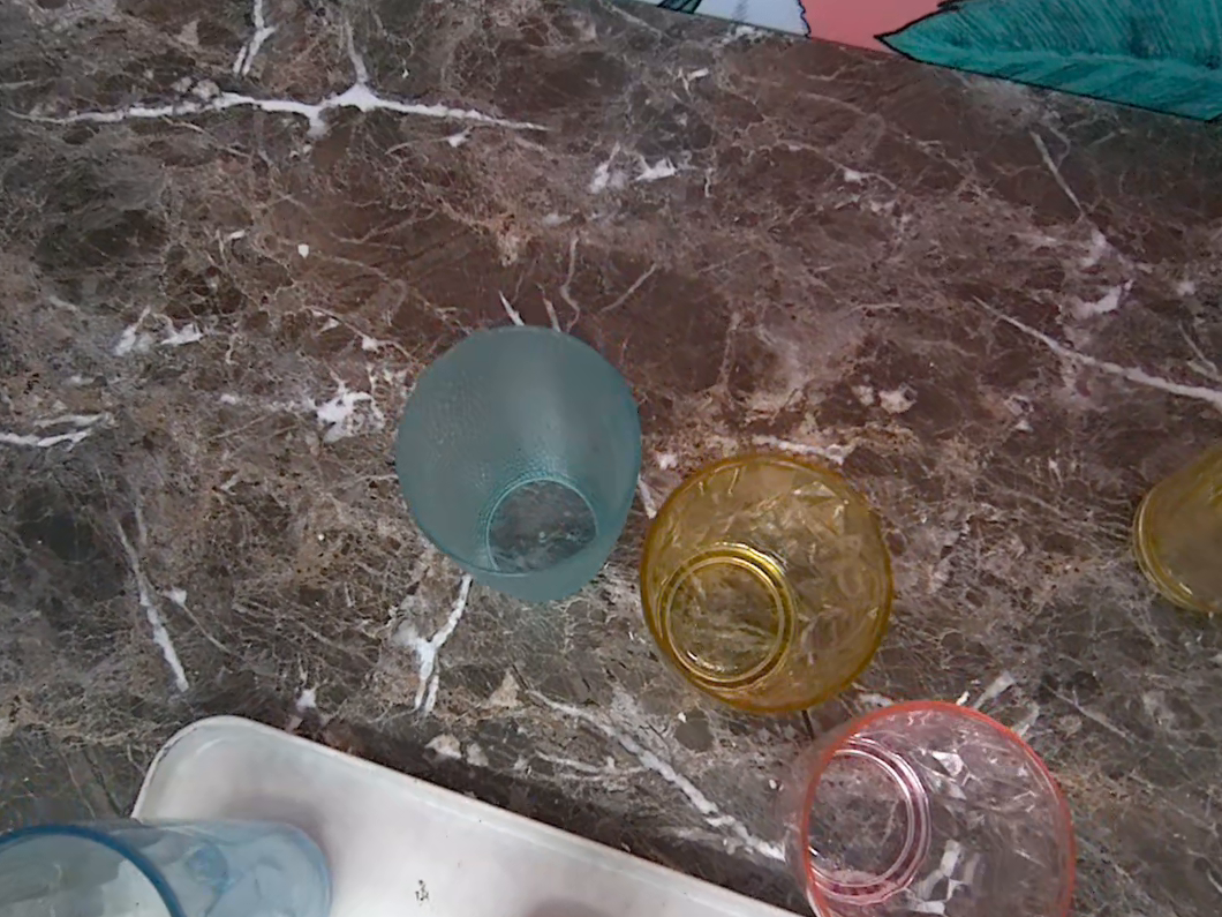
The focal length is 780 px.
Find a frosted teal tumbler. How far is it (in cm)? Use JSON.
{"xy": [520, 421], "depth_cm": 25.2}
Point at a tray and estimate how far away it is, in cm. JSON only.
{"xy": [451, 873], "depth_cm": 33.4}
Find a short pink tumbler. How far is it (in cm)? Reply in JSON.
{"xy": [927, 810], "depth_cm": 33.0}
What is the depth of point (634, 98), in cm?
39.9
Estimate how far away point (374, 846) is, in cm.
33.8
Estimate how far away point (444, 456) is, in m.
0.251
